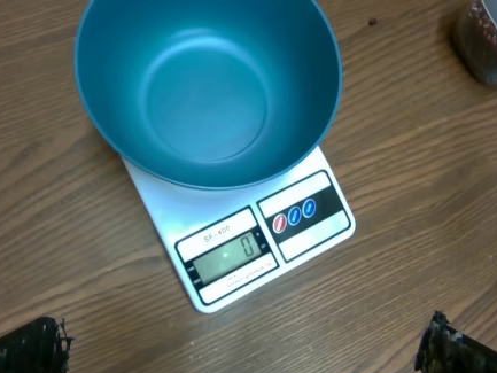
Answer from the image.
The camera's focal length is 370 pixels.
Operator: need the TCP aimed at the blue bowl at pixel (210, 74), camera frame up or down?
Robot: That's a move up.
Operator: Please report the distance between the fingertips and the white scale at pixel (240, 234). Use mm.
Robot: I'd put it at 203 millimetres.
Operator: State the lateral offset of the blue bowl at pixel (210, 74) with respect to the gripper tips. Use mm.
Robot: Roughly 28 millimetres left.
Operator: How far must the jaws travel forward to reach the level of the blue bowl at pixel (210, 74) in mm?
Robot: 243 millimetres in the pointing direction.
